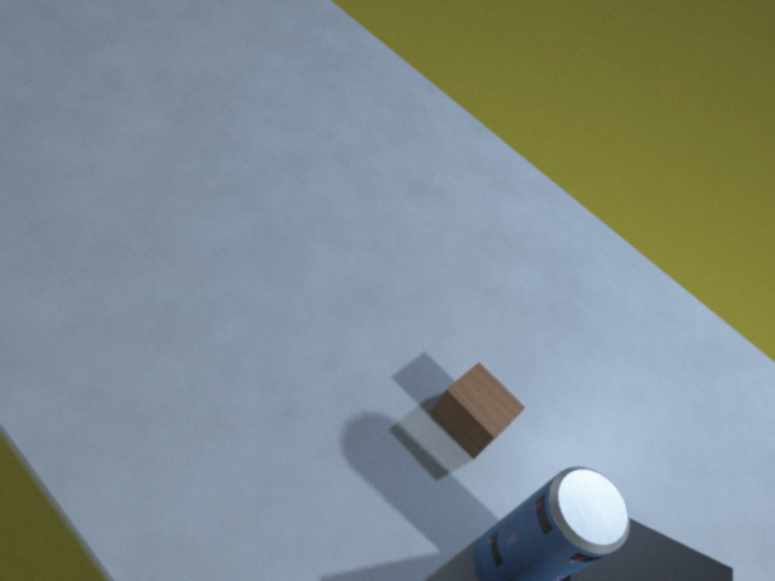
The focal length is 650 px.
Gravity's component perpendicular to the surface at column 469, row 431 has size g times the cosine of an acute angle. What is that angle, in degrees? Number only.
90
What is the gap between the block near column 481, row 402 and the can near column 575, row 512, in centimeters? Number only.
5.8
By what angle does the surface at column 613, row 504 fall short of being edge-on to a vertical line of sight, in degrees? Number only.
90
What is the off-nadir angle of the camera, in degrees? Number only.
40
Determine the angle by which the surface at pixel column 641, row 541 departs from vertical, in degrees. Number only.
90
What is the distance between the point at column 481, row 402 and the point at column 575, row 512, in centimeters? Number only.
14.9
